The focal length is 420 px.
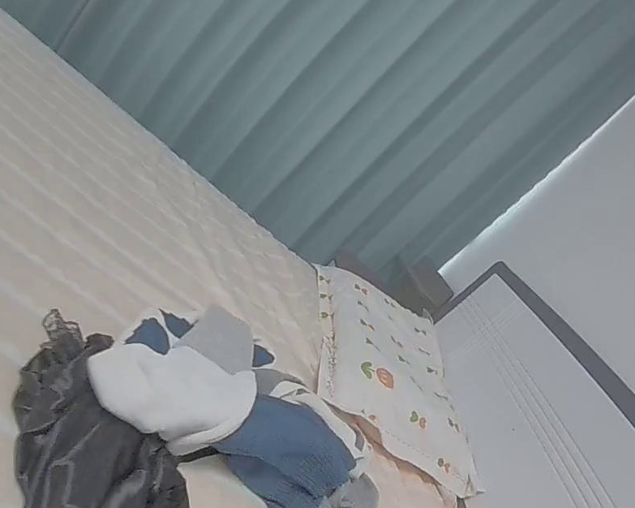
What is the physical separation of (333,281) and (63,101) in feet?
2.846

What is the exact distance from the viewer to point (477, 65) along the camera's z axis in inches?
57.38

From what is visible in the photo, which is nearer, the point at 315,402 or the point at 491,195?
the point at 315,402

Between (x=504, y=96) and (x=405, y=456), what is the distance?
135.4 cm

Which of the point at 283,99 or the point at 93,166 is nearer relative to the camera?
the point at 93,166

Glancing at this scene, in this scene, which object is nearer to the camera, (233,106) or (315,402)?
(315,402)

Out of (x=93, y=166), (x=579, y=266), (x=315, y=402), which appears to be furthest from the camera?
(x=579, y=266)

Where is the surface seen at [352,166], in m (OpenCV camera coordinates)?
(0.130, -0.331, 1.595)

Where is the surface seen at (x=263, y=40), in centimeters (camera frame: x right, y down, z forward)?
(-19.0, -75.7, 143.4)

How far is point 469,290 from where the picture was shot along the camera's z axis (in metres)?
1.388

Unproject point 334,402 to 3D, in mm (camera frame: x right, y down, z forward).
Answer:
(30, 259, 708)

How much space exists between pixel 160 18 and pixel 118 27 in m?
0.161

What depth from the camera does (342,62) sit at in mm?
1461

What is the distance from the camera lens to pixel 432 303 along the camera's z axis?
1480mm

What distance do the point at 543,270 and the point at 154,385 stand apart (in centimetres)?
117.8

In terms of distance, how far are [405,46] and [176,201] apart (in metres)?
1.003

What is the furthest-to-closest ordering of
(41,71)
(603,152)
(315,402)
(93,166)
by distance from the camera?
(603,152) > (41,71) > (93,166) > (315,402)

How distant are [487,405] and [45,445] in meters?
0.956

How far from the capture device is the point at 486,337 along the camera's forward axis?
45.09 inches

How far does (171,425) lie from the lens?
0.373 meters

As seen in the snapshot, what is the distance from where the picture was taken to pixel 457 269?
162.9 centimetres

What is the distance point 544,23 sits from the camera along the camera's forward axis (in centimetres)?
138.7

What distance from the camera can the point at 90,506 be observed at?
0.909ft
